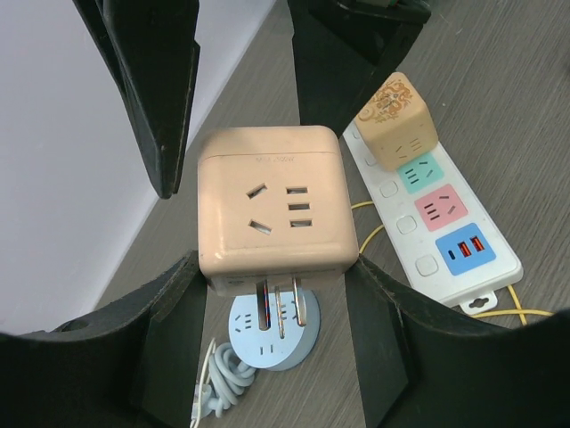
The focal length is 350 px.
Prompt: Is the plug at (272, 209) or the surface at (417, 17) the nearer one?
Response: The plug at (272, 209).

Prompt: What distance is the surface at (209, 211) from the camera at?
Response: 12.0 centimetres.

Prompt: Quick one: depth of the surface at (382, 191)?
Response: 33.3 centimetres.

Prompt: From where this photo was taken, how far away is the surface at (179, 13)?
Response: 8.8 centimetres.

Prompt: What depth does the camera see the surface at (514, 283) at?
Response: 27.4 centimetres.

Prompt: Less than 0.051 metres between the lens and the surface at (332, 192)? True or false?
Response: False.

